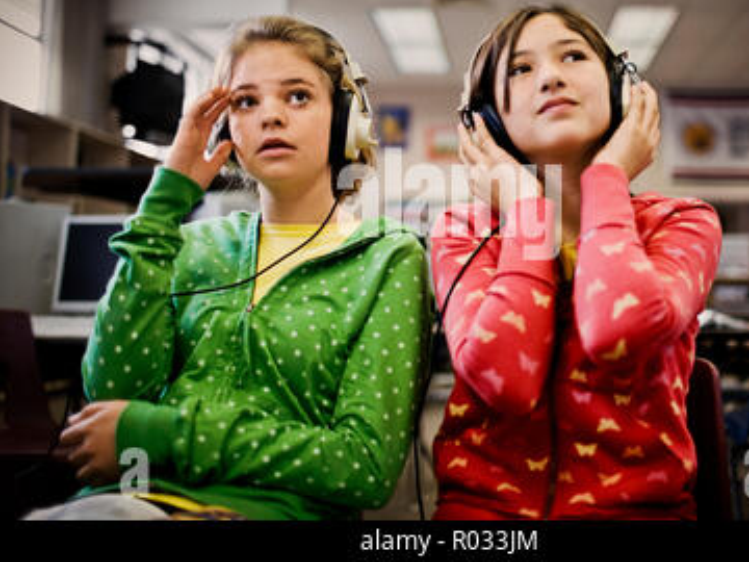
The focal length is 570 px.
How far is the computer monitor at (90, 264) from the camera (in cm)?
209.0
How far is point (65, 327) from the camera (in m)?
1.777
